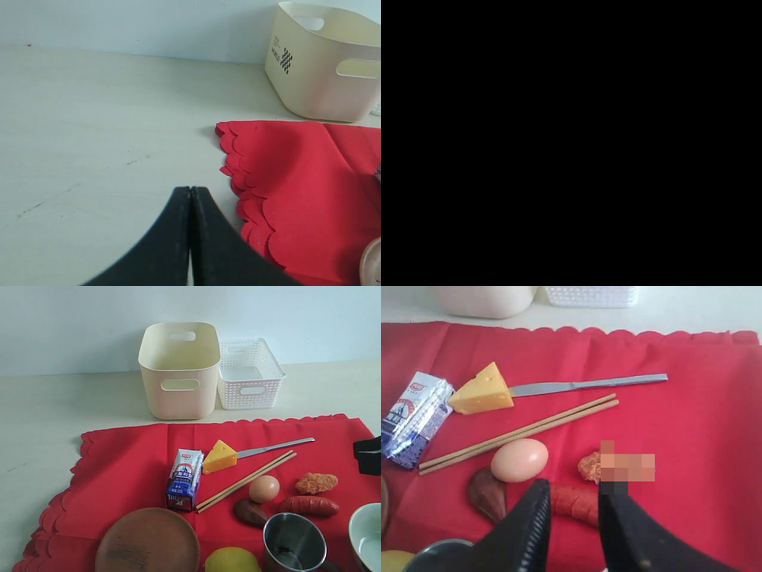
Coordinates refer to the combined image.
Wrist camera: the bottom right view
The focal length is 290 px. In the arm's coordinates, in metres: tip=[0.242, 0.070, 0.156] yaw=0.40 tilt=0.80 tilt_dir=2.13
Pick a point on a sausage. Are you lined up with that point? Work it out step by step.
Sausage: at (580, 501)
Going straight down, the gripper lands at: (597, 530)
Gap right in the image ≈ -0.014 m
Gap up in the image ≈ 0.022 m
Image right, in the arm's axes = (cos(yaw), sin(yaw)) = (cos(0.40), sin(0.40)) = (0.921, 0.389)
Image up, in the arm's axes = (-sin(yaw), cos(yaw)) = (-0.389, 0.921)
Move = gap right × image right + gap up × image up = -0.014 × (0.921, 0.389) + 0.022 × (-0.389, 0.921) = (-0.021, 0.015) m
New position = tip + move = (0.242, 0.070) + (-0.021, 0.015) = (0.221, 0.085) m
Distance to move = √((-0.021)² + 0.015²) = 0.026 m
Lined up (within 0.02 m)? 0.026 ≥ 0.02, so no
